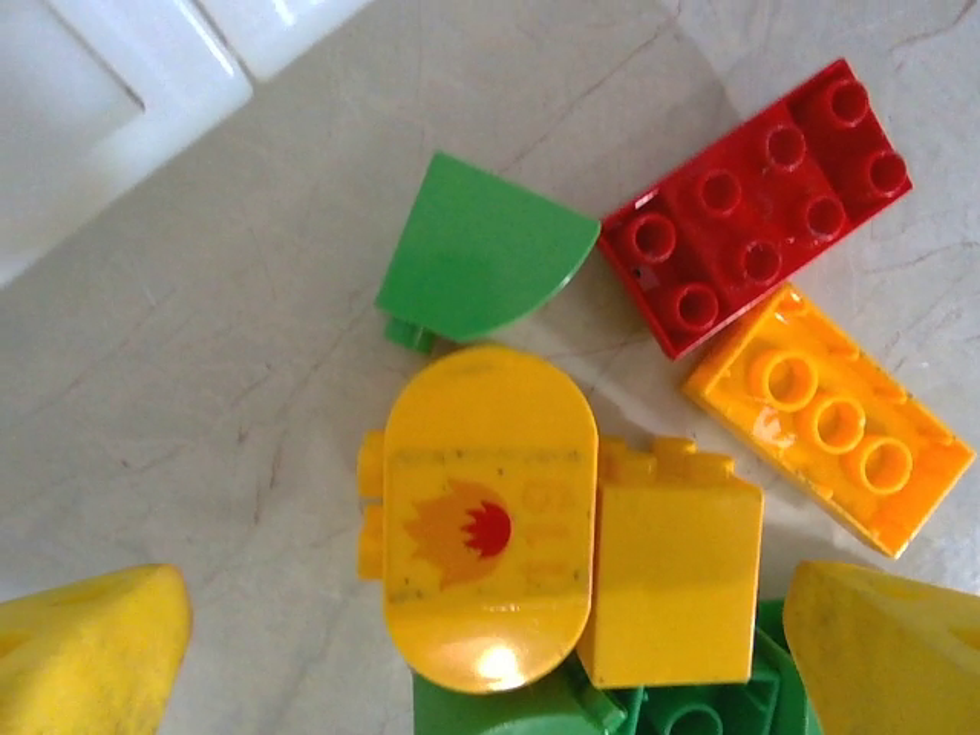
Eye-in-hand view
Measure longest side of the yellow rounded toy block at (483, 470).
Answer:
6.2 cm
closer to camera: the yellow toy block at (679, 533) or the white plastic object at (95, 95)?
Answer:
the white plastic object
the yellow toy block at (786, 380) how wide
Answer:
3.2 cm
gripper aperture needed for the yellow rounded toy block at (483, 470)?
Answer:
4.2 cm
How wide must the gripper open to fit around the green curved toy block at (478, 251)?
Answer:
2.7 cm
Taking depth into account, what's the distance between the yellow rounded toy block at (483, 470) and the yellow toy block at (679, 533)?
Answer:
3.9 cm
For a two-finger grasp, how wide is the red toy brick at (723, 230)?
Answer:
3.1 cm
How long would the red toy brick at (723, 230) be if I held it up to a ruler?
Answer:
6.3 cm
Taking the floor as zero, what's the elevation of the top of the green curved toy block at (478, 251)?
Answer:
3.1 cm
